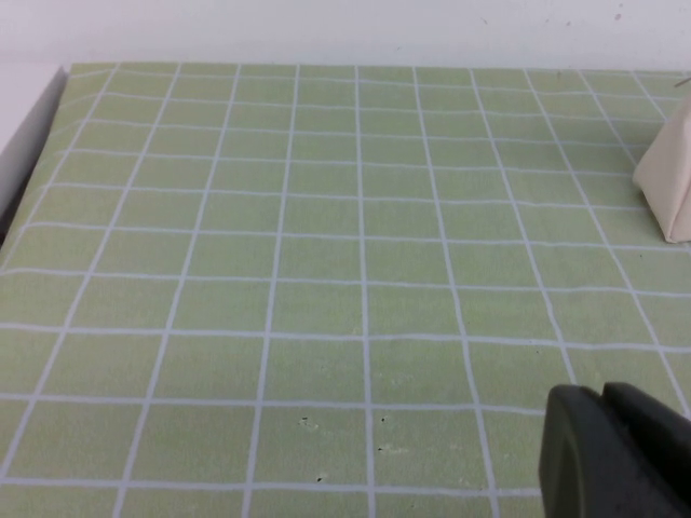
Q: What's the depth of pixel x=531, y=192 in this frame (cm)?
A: It's about 40.8 cm away.
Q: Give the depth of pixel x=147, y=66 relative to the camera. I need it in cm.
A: Somewhere near 51.2 cm.
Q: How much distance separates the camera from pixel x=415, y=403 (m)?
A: Its depth is about 0.287 m.
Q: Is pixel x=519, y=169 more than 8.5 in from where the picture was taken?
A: Yes.
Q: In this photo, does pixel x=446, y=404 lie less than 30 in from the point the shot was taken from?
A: Yes.
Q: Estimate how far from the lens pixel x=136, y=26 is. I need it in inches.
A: About 20.2 in.
